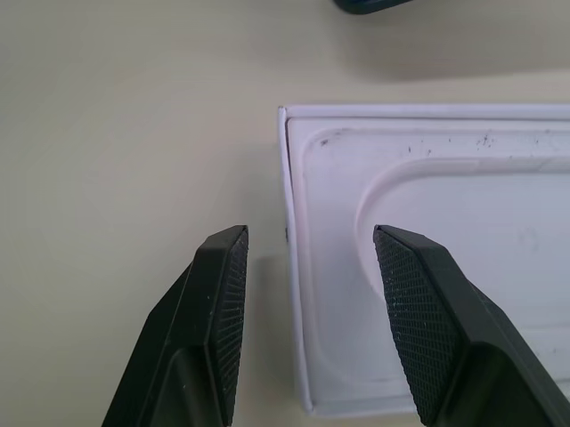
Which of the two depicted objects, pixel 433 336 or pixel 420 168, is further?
pixel 420 168

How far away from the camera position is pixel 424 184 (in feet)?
0.444

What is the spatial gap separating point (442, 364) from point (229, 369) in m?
0.040

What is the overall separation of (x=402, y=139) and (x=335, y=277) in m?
0.057

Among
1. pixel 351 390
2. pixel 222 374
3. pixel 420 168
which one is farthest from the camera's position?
pixel 420 168

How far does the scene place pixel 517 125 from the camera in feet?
0.431

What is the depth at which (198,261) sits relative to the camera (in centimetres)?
7.4

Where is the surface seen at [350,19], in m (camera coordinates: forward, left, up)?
(0.166, -0.033, 0.092)

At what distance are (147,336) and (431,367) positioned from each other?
53 mm

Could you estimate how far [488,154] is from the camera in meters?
0.128

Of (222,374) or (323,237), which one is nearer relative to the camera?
(222,374)

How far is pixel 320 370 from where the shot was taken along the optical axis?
3.70 inches

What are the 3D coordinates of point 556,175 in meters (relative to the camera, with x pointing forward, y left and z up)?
(0.143, -0.114, 0.016)

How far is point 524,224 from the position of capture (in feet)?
0.433

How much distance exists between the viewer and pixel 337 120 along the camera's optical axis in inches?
4.80

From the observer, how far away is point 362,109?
122 mm

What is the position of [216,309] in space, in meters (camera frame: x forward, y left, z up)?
(0.064, 0.012, -0.018)

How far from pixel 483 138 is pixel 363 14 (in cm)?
8.5

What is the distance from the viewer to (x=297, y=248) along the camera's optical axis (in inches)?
4.24

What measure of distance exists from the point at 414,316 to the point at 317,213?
4.7cm

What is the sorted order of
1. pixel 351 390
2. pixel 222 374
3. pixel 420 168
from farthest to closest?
pixel 420 168, pixel 351 390, pixel 222 374

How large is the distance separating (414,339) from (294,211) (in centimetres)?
5.1
